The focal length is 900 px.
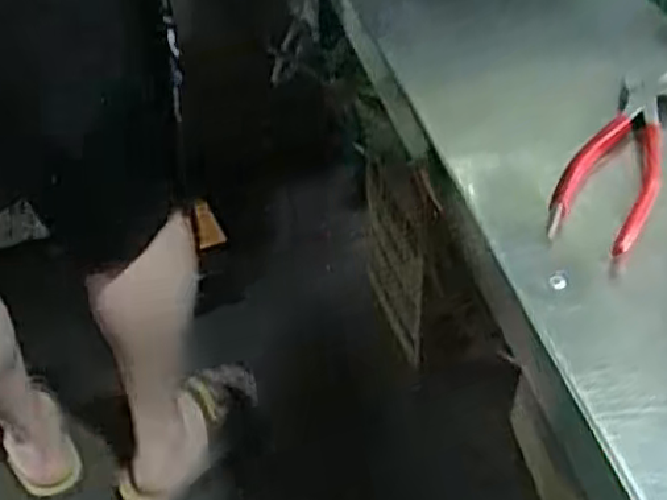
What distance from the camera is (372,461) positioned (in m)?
1.206

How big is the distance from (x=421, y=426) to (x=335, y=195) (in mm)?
497

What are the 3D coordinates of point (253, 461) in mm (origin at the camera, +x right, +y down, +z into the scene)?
(-109, 287, 1217)

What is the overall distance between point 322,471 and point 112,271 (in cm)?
41.0

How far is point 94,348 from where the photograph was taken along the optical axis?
1.145 metres

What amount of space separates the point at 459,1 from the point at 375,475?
0.683m

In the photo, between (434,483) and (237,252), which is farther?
(237,252)

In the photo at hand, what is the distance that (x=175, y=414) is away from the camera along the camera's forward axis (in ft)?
3.933

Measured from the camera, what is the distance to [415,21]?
1371mm

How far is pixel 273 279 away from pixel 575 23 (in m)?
0.642

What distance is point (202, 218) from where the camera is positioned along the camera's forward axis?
1.405 m

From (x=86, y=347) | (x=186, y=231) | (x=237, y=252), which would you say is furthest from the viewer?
(x=237, y=252)

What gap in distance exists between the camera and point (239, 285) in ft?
5.079

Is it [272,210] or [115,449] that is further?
[272,210]

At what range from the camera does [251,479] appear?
121.6cm

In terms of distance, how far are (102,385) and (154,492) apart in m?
0.168

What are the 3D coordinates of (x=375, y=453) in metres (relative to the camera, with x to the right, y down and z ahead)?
(0.055, 0.272, 1.210)

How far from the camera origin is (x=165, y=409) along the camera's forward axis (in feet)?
3.895

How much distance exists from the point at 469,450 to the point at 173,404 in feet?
1.295

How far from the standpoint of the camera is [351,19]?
137.8 cm

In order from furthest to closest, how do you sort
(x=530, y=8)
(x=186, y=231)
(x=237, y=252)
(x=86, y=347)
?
(x=237, y=252) → (x=530, y=8) → (x=86, y=347) → (x=186, y=231)

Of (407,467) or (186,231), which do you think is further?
(407,467)

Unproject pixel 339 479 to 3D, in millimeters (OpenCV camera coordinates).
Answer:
(8, 309, 1214)
